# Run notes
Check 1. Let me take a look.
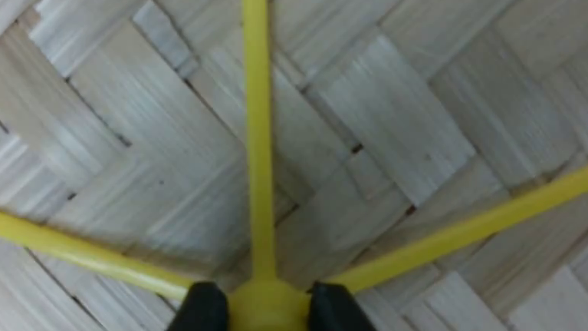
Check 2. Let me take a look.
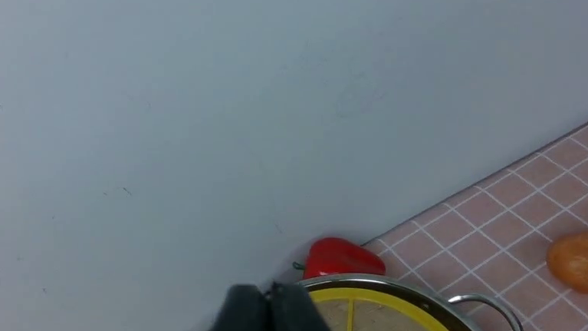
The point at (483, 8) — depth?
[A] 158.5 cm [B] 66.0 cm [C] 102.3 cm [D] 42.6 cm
[B]
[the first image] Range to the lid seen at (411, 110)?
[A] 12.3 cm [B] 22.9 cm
[A]
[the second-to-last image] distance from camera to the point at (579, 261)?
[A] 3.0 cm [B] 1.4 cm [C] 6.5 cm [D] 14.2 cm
[D]
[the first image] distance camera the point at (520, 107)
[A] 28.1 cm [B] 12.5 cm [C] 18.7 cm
[B]
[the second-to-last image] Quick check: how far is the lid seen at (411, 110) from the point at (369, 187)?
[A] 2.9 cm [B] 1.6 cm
[B]
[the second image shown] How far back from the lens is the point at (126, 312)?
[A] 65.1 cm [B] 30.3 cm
[A]
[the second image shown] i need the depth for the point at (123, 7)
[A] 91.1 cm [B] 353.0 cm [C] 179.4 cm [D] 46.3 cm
[D]
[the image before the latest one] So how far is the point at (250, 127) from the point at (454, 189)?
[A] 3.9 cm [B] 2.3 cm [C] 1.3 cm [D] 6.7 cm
[A]
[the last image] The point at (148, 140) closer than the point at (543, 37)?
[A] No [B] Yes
[B]
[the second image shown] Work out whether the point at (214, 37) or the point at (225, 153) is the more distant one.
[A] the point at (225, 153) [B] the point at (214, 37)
[A]
